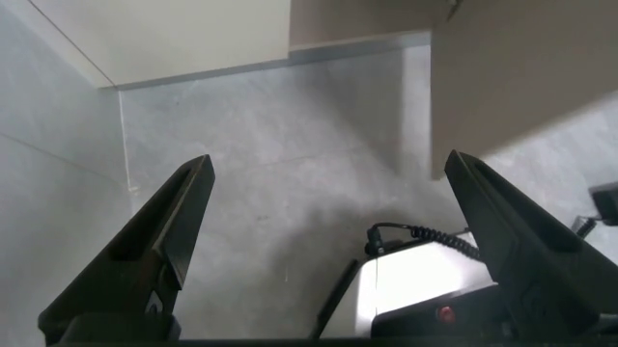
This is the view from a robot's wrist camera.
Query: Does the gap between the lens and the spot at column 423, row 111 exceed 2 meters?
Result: No
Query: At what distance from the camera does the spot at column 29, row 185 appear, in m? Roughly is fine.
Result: About 0.44 meters
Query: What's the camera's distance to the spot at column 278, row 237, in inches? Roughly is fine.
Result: About 30 inches
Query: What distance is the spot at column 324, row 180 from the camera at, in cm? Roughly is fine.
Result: About 79 centimeters
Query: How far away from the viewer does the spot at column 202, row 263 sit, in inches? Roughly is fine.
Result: About 28 inches
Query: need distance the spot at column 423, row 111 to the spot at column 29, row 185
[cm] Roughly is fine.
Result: About 84 centimeters
